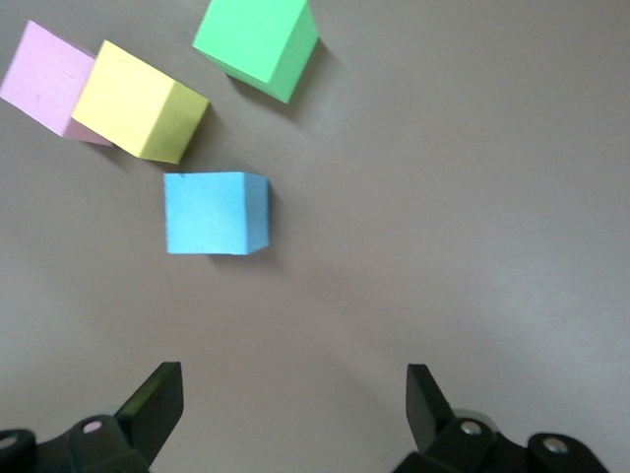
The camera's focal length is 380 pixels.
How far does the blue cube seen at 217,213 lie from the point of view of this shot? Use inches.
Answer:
Estimated at 10.8 in.
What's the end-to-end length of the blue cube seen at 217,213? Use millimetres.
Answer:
84 mm or so.
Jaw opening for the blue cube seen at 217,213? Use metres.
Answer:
About 0.058 m.
